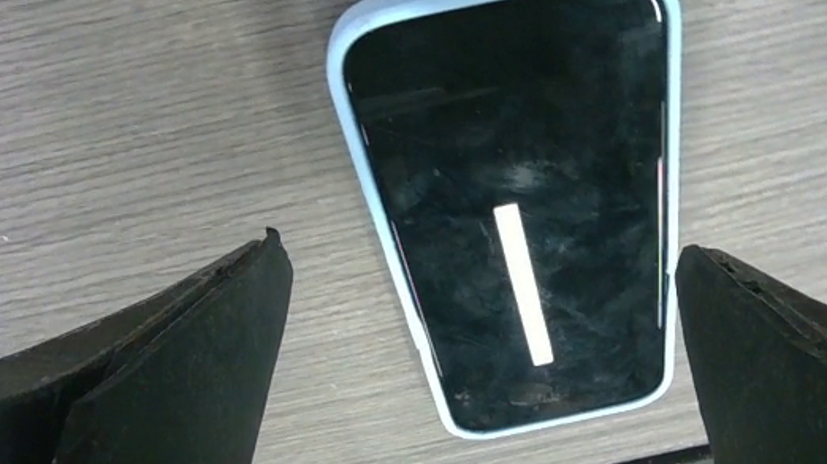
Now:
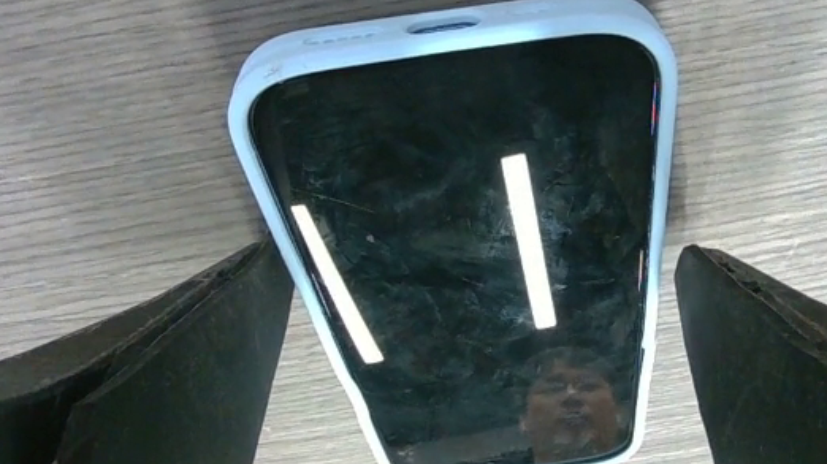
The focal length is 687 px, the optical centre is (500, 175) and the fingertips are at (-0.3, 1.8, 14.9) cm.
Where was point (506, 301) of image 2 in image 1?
[548, 231]
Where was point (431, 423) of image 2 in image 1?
[486, 362]
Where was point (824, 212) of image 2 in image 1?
[817, 149]
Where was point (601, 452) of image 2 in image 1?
[636, 390]
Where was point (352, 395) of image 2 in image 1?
[421, 333]
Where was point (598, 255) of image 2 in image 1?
[624, 182]
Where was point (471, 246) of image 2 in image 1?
[519, 177]
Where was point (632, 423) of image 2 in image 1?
[663, 359]
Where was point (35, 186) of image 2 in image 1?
[164, 139]
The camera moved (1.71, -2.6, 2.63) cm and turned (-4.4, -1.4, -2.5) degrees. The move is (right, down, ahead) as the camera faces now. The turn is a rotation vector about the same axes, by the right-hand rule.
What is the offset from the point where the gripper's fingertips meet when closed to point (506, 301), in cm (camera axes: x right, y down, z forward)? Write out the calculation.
Match in image 1: (548, 231)
Lens distortion: small
Corrected for the turn = (548, 231) rotated by (4.4, 1.4, 2.5) degrees = (563, 181)
Shift in y = 181 - 301 = -120 px
Pixels from centre = 181 - 175 = 6 px
Depth = (focal length · move down - pixels from centre · move ahead) / shift = (687 · (-2.6) - 6 · 2.63) / (-120) = (-1786.2 - 15.78) / (-120) = -1801.98 / (-120) = 15.0 cm
Right of the camera = (x - centre x) · depth / focal length = (506 - 500) · 15.0 / 687 = 0.1 cm
Down from the camera = (y - centre y) · depth / focal length = (301 - 175) · 15.0 / 687 = 2.8 cm
From the fingertips = (right, down, depth) - fingertips = (0.1, 2.8, 15.0) - (-0.3, 1.8, 14.9) = (0.4, 1.0, 0.1) cm
If I closed now, would that point be between the fingertips? yes
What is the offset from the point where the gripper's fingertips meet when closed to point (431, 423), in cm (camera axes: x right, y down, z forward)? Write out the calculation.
Match in image 1: (486, 362)
Lens distortion: small
Corrected for the turn = (486, 362) rotated by (4.4, 1.4, 2.5) degrees = (496, 306)
Shift in y = 306 - 423 = -117 px
Pixels from centre = 306 - 175 = 131 px
Depth = (focal length · move down - pixels from centre · move ahead) / shift = (687 · (-2.6) - 131 · 2.63) / (-117) = (-1786.2 - 344.53) / (-117) = -2130.73 / (-117) = 18.2 cm
Right of the camera = (x - centre x) · depth / focal length = (431 - 500) · 18.2 / 687 = -1.8 cm
Down from the camera = (y - centre y) · depth / focal length = (423 - 175) · 18.2 / 687 = 6.6 cm
From the fingertips = (right, down, depth) - fingertips = (-1.8, 6.6, 18.2) - (-0.3, 1.8, 14.9) = (-1.5, 4.8, 3.3) cm
If I closed now, would that point be between the fingertips? no
